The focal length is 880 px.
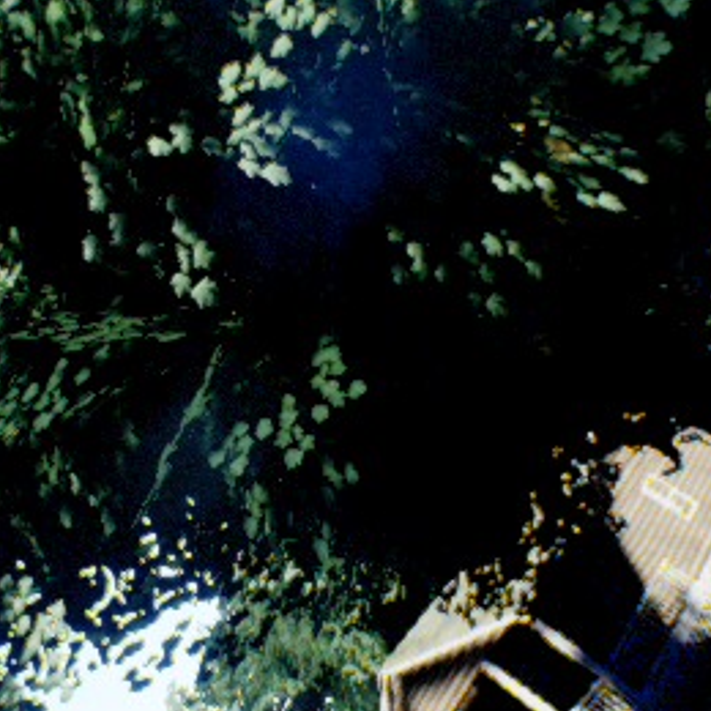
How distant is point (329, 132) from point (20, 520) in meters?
4.24

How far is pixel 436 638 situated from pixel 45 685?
20.6 m

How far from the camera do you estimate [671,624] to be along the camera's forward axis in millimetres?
26313

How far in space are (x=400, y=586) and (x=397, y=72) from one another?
5129 cm

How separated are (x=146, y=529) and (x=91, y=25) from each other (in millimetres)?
6238

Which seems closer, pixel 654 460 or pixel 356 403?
pixel 356 403

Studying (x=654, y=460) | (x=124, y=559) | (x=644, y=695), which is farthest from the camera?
(x=654, y=460)

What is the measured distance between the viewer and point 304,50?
4.67 meters

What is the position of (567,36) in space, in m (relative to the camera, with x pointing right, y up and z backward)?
(1.03, 1.60, -4.45)

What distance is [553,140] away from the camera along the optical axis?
6.78 metres

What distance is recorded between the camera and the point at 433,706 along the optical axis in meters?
27.0

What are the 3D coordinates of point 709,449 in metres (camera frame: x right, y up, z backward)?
(11.53, -3.04, -31.01)

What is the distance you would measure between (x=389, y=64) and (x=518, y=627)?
93.6 feet

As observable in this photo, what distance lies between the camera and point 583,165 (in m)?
4.32

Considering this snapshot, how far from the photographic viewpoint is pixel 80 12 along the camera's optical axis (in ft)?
15.2

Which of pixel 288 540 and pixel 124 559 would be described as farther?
pixel 288 540

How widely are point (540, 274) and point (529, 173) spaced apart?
2.21 feet

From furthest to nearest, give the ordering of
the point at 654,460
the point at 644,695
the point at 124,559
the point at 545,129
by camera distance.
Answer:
the point at 654,460
the point at 644,695
the point at 124,559
the point at 545,129

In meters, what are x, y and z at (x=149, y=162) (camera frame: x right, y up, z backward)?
(-1.19, 1.10, -4.80)

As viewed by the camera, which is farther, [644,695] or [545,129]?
[644,695]

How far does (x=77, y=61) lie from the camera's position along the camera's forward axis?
5029 millimetres

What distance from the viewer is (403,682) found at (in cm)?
2736

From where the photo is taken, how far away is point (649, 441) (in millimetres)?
12161
